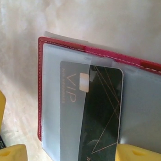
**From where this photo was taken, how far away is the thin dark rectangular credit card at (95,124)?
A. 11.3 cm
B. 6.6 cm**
A. 11.3 cm

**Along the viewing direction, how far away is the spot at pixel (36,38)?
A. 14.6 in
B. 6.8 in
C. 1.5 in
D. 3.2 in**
B. 6.8 in

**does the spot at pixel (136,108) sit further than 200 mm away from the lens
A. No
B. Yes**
A. No

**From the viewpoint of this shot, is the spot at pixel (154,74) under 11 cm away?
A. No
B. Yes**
B. Yes

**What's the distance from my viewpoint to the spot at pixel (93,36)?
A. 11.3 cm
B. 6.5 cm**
A. 11.3 cm

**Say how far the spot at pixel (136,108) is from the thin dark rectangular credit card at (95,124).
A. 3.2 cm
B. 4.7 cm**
A. 3.2 cm

